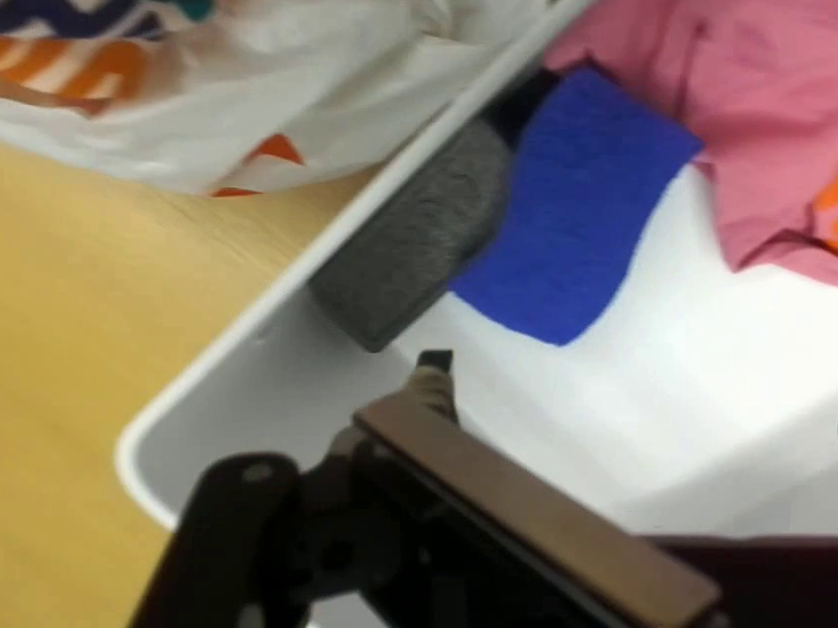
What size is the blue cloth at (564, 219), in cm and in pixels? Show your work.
Physical span ≈ 12.2 cm
Edges: (503, 325), (635, 100)
Span in pixels = sqrt((635 - 503)^2 + (325 - 100)^2) = 261 px
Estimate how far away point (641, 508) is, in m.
0.435
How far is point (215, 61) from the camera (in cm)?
23.3
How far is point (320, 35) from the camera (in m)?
0.233
